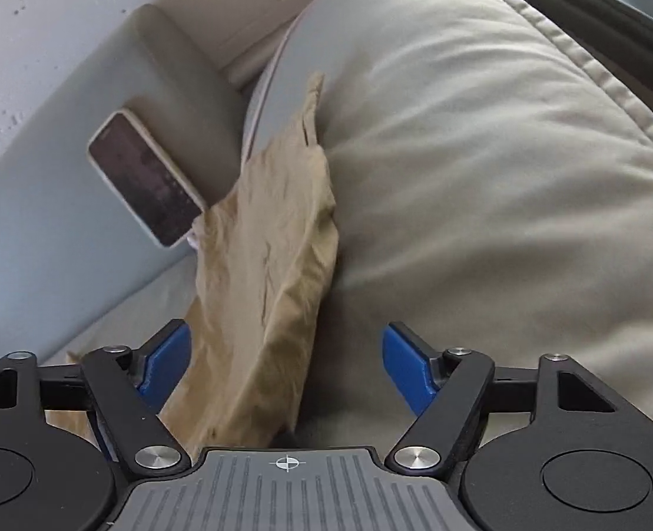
Question: Identify whichever of pixel [359, 392] and pixel [332, 0] lies farther from the camera.
Answer: Pixel [332, 0].

Question: What depth does the camera see pixel [128, 246] at? [centimetres] Roughly is fine.
Answer: Roughly 48 centimeters.

Question: From the camera's point of view, is pixel [380, 439] or pixel [361, 30] farther away?
Answer: Pixel [361, 30].

Question: For this image, is pixel [428, 254] less than 41 centimeters away from the camera?
Answer: Yes.

Question: How far is pixel [501, 251] from pixel [128, 246]? [centimetres] Roughly is fine.
Answer: Roughly 43 centimeters.

Question: How far away from the viewer does pixel [501, 251] sit? [centimetres] Roughly is fine.
Answer: Roughly 17 centimeters.

